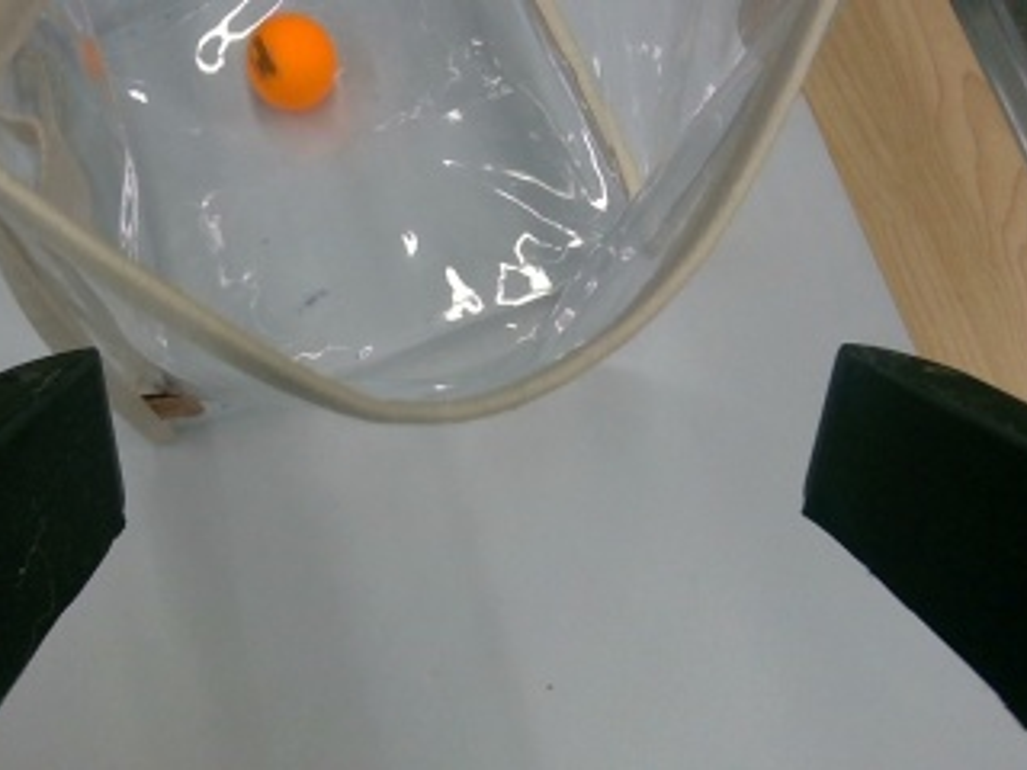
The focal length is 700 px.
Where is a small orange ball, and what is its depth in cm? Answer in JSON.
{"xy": [293, 56], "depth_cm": 31.2}
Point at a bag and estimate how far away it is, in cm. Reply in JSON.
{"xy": [393, 251], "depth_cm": 32.4}
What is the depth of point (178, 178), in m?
0.334
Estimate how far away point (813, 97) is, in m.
0.341
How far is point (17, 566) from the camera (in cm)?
6.8
